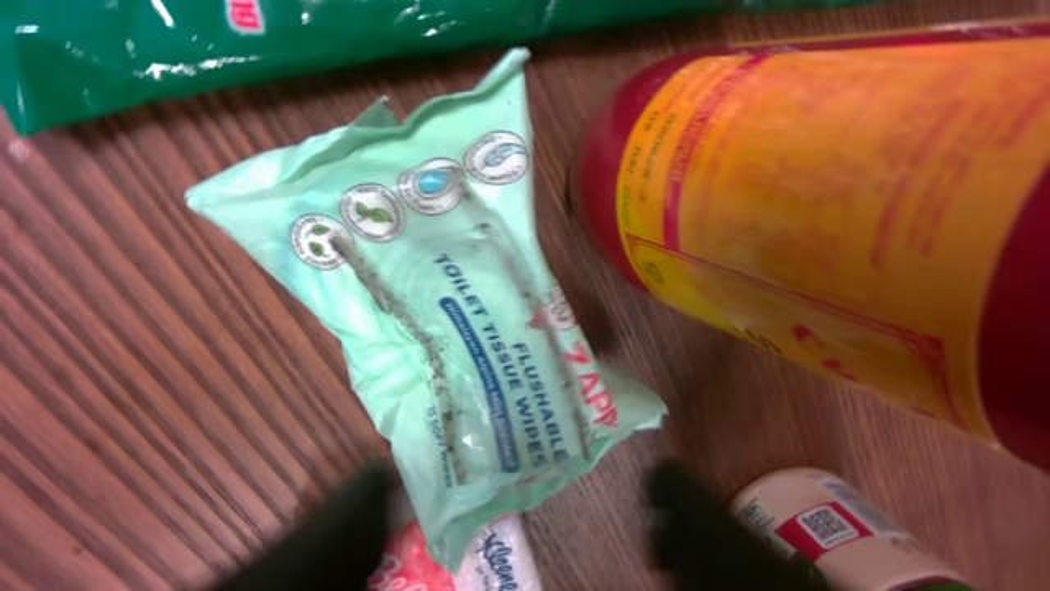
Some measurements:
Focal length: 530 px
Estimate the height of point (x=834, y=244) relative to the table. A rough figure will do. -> 10 cm
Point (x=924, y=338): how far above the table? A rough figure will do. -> 11 cm
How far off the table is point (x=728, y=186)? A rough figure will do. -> 8 cm
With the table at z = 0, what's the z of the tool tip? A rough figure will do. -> 8 cm
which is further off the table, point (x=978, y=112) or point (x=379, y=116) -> point (x=978, y=112)
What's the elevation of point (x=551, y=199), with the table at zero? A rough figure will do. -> 0 cm
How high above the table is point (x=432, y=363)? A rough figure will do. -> 3 cm
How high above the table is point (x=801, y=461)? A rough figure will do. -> 0 cm
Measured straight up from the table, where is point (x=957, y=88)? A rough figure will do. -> 10 cm
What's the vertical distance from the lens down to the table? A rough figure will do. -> 16 cm
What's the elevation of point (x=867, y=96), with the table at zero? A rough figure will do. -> 9 cm
